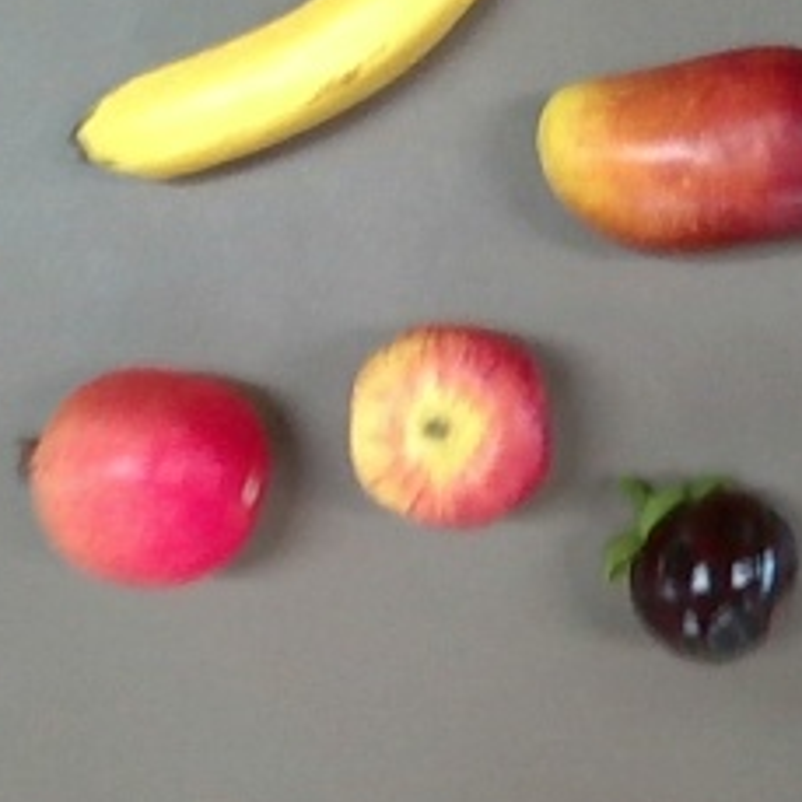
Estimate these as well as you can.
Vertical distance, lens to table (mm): 498
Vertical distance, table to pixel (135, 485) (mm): 69
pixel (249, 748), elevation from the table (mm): 0
